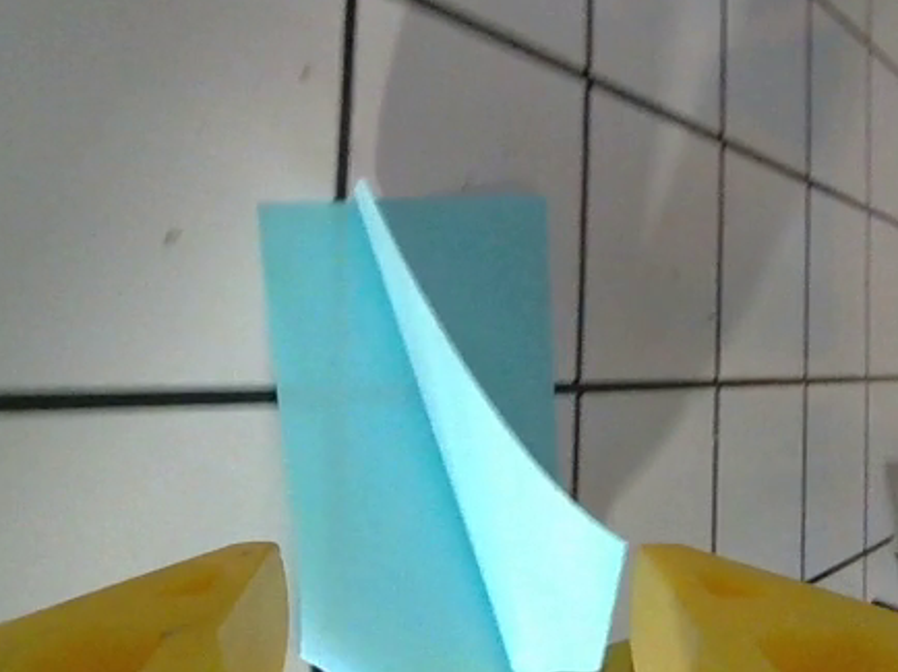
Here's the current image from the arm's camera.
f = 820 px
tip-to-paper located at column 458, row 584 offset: right 0.2 cm; down 9.4 cm; forward 8.9 cm
